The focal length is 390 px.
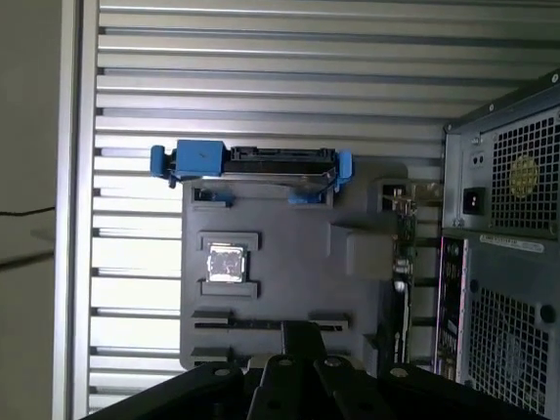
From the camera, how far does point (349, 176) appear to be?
0.697 feet

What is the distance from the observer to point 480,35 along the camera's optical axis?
38.0 cm

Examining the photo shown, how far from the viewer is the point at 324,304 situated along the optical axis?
0.372 meters

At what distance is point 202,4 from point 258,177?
24.5cm

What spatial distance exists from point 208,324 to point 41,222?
1060 millimetres

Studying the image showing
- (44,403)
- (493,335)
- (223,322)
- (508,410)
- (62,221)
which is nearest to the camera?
(508,410)

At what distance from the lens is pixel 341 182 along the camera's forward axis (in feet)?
0.785

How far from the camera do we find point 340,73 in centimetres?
37.9

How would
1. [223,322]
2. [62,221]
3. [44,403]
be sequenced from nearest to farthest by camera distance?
1. [223,322]
2. [62,221]
3. [44,403]

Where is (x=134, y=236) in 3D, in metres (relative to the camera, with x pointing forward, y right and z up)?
(0.377, -0.143, -0.026)

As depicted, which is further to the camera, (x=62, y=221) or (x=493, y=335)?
(x=62, y=221)

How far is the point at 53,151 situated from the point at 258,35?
1.051 meters

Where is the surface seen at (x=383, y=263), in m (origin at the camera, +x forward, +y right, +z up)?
(0.236, 0.063, -0.032)

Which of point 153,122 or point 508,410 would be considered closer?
point 508,410

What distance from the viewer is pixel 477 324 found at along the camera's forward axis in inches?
11.94

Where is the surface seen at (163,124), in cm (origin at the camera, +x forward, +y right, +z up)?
(37.8, -11.4, 8.4)

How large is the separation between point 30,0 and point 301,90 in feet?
4.111

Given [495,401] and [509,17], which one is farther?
[509,17]

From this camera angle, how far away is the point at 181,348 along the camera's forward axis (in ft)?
1.213

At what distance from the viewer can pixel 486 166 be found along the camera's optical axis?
1.071ft

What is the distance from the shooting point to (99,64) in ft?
1.236

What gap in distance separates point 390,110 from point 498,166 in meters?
0.115

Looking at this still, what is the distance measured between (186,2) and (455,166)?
0.307 m
